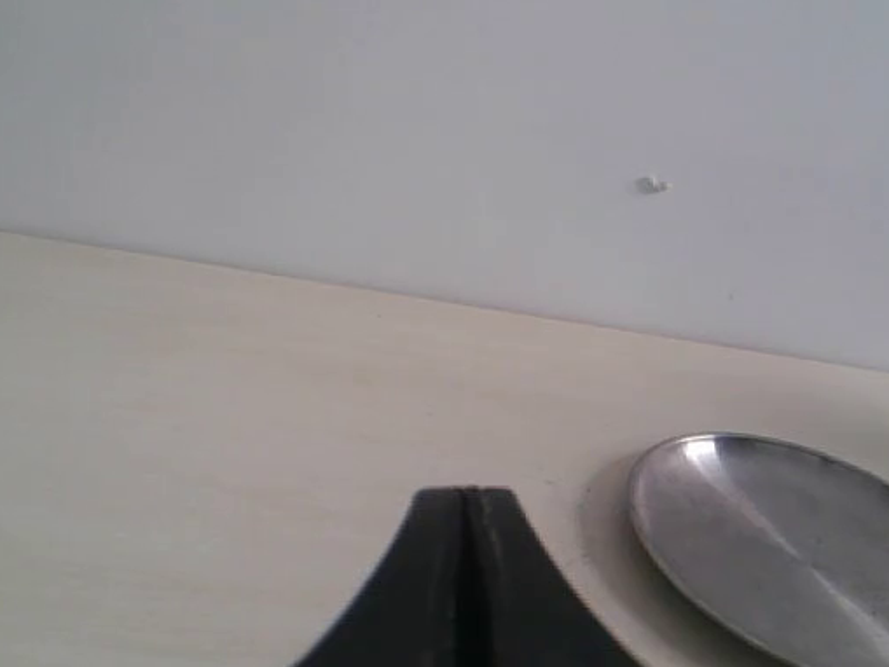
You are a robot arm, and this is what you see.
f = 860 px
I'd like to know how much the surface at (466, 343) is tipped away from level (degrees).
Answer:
0
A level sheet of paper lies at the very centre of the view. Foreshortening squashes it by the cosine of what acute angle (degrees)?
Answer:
63
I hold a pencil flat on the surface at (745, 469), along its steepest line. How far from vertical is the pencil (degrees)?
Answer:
72
